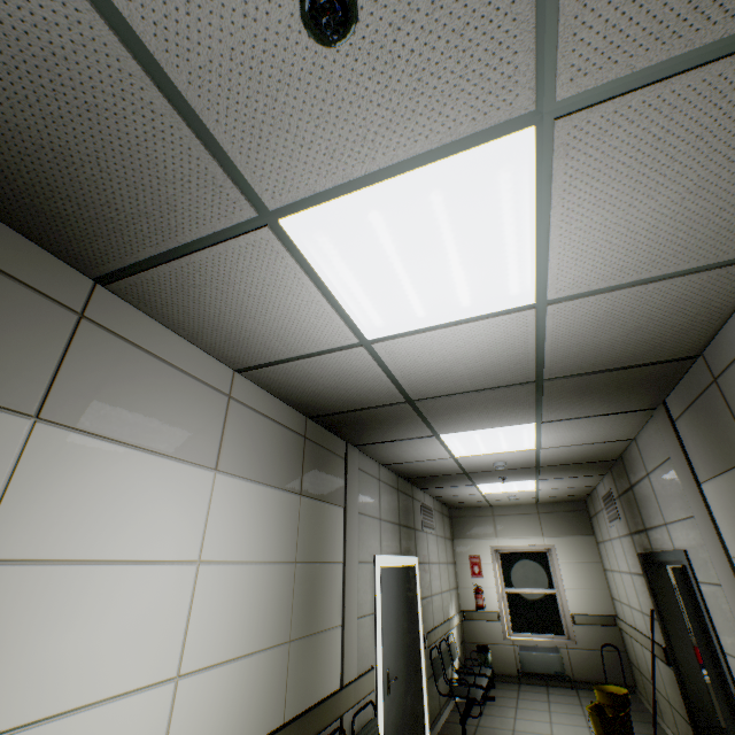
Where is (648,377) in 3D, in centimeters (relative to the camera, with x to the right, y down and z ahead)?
(207, 7, 271)

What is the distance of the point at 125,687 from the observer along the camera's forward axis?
1576mm

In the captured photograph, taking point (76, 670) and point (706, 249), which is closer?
point (76, 670)

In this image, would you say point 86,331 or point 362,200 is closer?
point 362,200

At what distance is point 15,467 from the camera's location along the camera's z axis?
1.37m

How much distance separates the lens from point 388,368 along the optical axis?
255cm

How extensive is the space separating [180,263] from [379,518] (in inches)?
156

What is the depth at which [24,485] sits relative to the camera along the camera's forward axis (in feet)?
4.53

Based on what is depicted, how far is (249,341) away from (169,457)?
2.55 feet

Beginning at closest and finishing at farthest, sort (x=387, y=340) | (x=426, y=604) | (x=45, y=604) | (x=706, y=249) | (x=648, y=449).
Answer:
1. (x=45, y=604)
2. (x=706, y=249)
3. (x=387, y=340)
4. (x=648, y=449)
5. (x=426, y=604)

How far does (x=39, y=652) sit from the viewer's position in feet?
4.37

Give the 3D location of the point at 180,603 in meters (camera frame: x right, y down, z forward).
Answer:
(-0.96, 1.21, 1.89)

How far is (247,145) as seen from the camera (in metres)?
1.19

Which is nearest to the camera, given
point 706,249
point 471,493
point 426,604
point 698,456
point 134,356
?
point 706,249

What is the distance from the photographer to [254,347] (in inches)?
90.4

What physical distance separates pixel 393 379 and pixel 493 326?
0.88 m

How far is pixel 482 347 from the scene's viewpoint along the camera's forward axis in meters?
2.32

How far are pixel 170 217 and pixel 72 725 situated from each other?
1.96m

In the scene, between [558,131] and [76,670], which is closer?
[558,131]

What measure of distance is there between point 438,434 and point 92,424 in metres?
3.06

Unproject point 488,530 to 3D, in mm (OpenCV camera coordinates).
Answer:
(2844, 3814, 8625)

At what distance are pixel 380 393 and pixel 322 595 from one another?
71.0 inches

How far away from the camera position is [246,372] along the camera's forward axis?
2.60 metres
